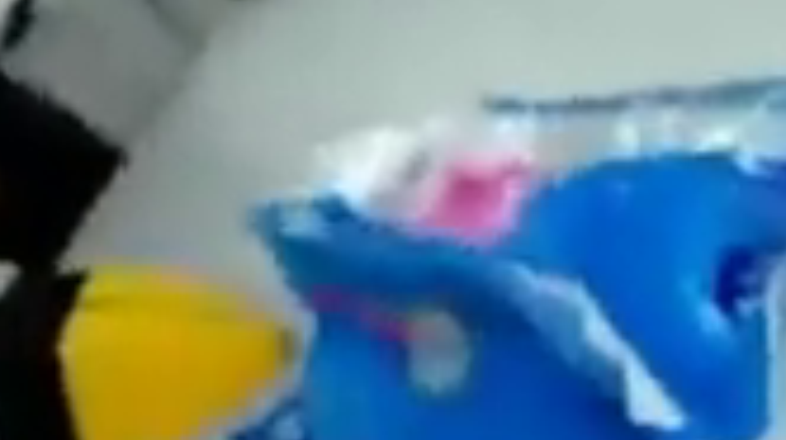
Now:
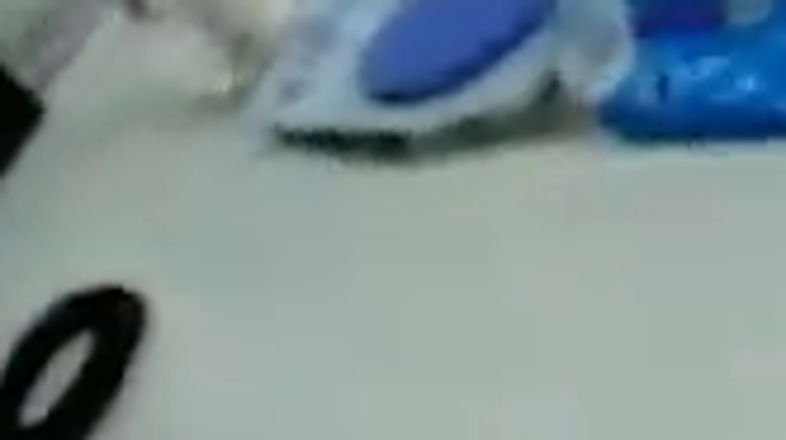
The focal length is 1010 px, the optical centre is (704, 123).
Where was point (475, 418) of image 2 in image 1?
out of view
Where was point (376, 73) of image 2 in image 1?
out of view
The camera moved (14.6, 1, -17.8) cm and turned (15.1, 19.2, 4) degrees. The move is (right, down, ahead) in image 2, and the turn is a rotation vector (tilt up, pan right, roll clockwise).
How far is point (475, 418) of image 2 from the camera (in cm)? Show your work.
Match in image 1: out of view, so can't triangulate
Depth ~ 28.2 cm
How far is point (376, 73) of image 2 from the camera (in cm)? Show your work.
Match in image 1: out of view, so can't triangulate
Depth ~ 44.3 cm
